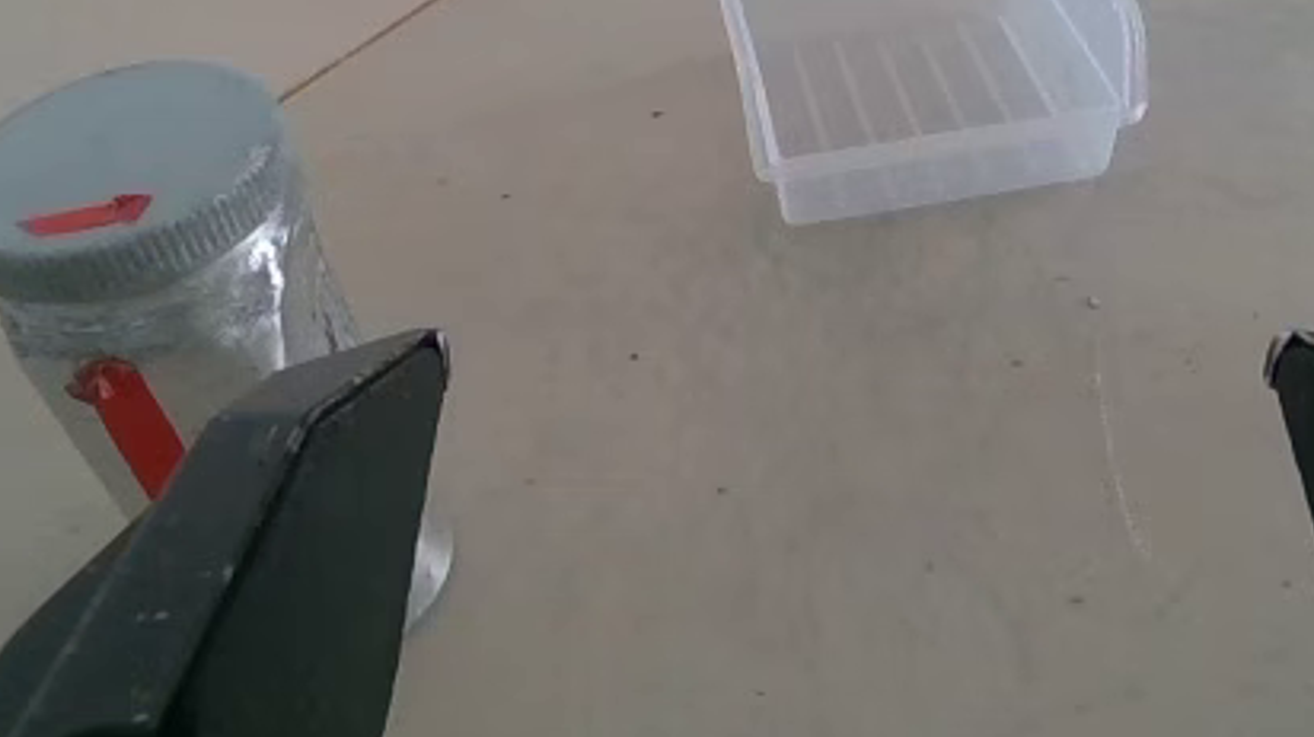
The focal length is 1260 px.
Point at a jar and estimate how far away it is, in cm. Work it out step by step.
Position in the image: (202, 365)
Edge pixels: (10, 349), (301, 184)
Apparent size = √((301 - 10)² + (349 - 184)²) = 335 px
True size ≈ 4.9 cm
Depth = focal length · true size / apparent size = 1260 · 4.9 / 335 = 18.4 cm
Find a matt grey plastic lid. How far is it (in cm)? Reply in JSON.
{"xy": [116, 173], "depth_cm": 18.6}
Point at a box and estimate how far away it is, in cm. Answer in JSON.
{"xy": [926, 36], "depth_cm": 37.0}
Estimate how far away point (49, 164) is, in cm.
18.6
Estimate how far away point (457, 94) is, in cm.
37.3
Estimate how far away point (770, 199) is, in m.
0.324
